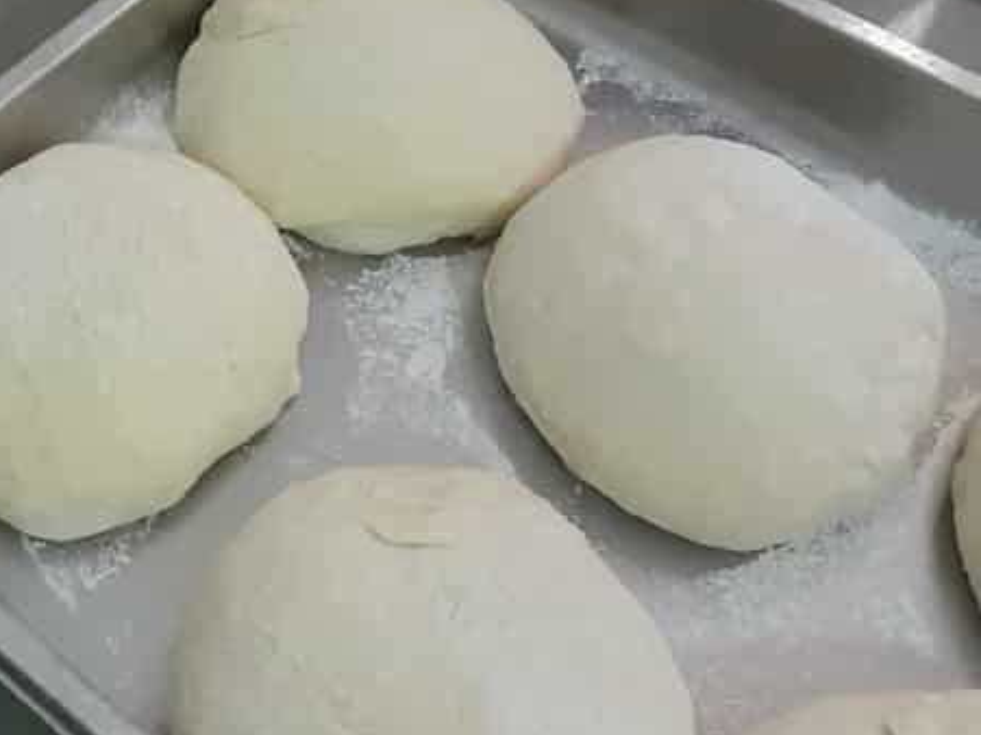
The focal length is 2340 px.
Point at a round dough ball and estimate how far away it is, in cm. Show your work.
Position in the image: (716, 338)
Edges: (503, 233), (912, 442)
Span in the image = sqrt((912 - 503)^2 + (442 - 233)^2) = 459 px
True span ≈ 14.5 cm
Depth = focal length * true span / span in the image = 2340 * 14.5 / 459 = 73.9 cm
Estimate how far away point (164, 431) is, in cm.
72.1
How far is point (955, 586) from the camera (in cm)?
74.9
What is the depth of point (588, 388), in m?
0.74
